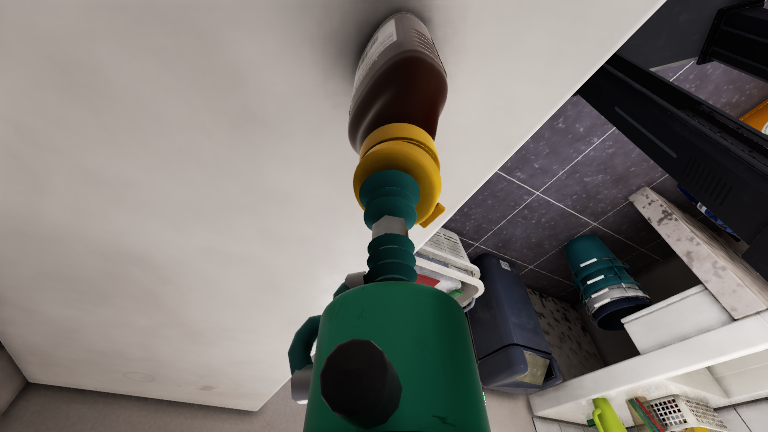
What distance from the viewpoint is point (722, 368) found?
147.2cm

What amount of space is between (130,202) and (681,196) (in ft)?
7.164

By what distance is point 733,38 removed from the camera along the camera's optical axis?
77.7 centimetres

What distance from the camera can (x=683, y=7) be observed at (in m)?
0.787

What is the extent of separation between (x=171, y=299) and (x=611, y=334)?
8.184 ft

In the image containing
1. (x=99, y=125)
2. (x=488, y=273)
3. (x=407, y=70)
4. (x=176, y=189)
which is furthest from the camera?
(x=488, y=273)

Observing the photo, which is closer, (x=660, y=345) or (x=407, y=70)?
(x=407, y=70)

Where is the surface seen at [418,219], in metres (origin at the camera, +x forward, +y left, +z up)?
(0.131, -0.015, -0.002)

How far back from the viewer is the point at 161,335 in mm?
624

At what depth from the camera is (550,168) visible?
1.438m

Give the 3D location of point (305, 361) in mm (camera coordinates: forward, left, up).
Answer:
(82, 21, -39)

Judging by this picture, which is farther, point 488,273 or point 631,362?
point 488,273

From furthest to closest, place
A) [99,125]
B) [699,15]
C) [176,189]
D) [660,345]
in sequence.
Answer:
[660,345] → [699,15] → [176,189] → [99,125]

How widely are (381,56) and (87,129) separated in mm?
320

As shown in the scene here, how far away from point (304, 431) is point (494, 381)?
168.8cm

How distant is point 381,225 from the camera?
0.105 metres

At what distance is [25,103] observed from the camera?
11.29 inches

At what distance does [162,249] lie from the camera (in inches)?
17.12

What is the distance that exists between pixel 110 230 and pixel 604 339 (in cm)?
261.1

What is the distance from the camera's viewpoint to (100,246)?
43.0 cm

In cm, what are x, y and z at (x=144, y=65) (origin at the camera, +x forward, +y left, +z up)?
(26.4, 20.7, 13.0)

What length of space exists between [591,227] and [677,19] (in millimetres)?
1153

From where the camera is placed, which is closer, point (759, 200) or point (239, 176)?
point (239, 176)
